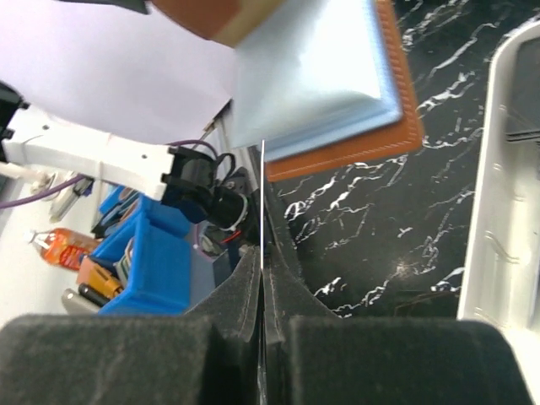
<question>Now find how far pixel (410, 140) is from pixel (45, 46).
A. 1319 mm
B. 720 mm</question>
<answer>B.</answer>
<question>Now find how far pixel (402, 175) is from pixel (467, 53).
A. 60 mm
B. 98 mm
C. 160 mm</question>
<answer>C.</answer>
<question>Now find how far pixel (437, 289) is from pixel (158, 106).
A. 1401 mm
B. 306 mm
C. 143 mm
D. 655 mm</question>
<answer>D.</answer>
